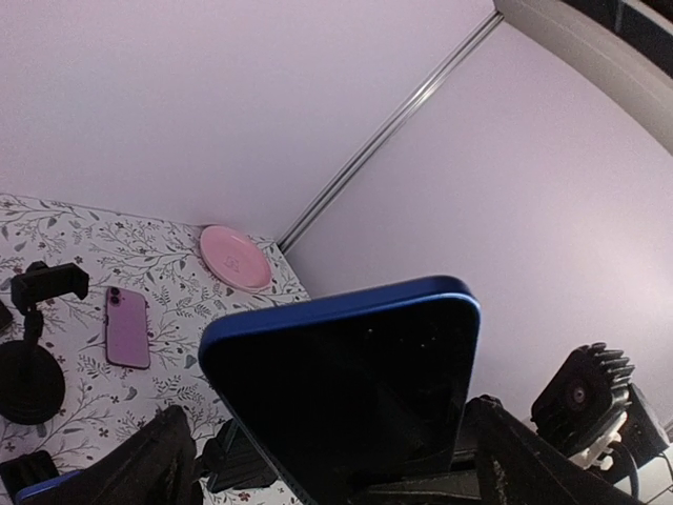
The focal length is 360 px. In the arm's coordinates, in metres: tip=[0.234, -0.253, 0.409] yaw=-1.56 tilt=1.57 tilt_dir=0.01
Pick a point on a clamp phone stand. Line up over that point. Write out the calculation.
Clamp phone stand: pixel (32, 376)
Going straight down, the gripper lands at: (333, 429)
Offset right in the picture: about -0.146 m
Offset up in the picture: about 0.150 m
Picture right, in the arm's axes = (cos(yaw), sin(yaw)) = (cos(-1.56), sin(-1.56)) = (0.011, -1.000)
Picture up, in the arm's axes = (-sin(yaw), cos(yaw)) = (1.000, 0.011)
Move = offset right * picture right + offset up * picture up = -0.146 * (0.011, -1.000) + 0.150 * (1.000, 0.011) = (0.148, 0.148) m
Goal = tip + move = (0.234, -0.253) + (0.148, 0.148) = (0.382, -0.105) m
Distance to move = sqrt(0.148^2 + 0.148^2) = 0.209 m
Lined up to begin with (within 0.02 m)? 0.209 >= 0.02, so no
